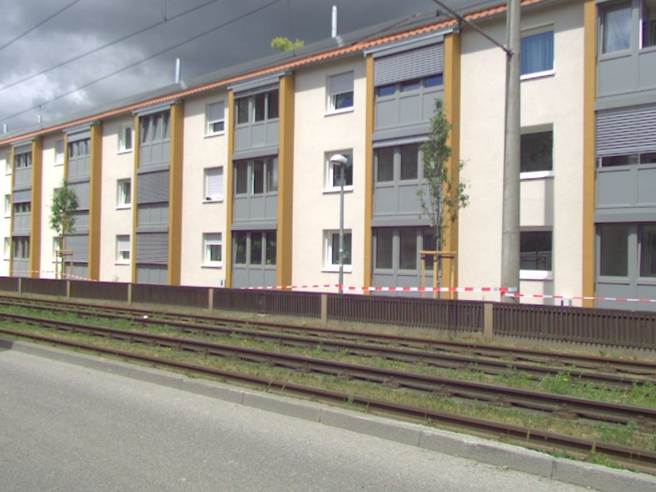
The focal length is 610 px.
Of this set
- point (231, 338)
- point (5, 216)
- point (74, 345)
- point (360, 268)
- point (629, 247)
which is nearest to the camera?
point (74, 345)

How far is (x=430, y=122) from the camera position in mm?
15018

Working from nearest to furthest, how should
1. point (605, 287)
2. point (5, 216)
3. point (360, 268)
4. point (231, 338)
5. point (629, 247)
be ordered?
point (231, 338) < point (605, 287) < point (629, 247) < point (360, 268) < point (5, 216)

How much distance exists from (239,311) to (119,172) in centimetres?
1712

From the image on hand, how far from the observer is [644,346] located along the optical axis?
9.65 metres

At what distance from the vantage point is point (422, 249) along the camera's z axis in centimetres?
1819

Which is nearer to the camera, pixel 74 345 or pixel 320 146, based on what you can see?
pixel 74 345

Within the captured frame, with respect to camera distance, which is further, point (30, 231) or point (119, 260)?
point (30, 231)

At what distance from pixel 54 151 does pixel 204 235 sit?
47.6 feet

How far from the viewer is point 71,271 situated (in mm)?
31995

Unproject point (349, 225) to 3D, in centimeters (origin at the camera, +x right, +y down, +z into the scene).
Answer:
(70, -65, 2046)

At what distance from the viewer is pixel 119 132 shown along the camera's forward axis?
99.2 feet

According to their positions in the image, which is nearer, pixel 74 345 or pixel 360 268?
pixel 74 345

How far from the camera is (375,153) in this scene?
19341mm

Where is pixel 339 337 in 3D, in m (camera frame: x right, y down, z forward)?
(0.21, 1.79, 12.35)

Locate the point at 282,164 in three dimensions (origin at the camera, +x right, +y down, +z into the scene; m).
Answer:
(-1.65, -2.85, 21.90)

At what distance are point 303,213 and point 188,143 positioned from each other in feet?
24.5

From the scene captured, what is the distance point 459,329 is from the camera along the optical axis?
38.3 ft

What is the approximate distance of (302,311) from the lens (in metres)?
14.3

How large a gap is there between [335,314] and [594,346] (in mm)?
5475

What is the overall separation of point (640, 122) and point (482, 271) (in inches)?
215

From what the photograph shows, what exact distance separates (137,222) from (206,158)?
16.9ft

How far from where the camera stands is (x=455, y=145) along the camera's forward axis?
1769 centimetres
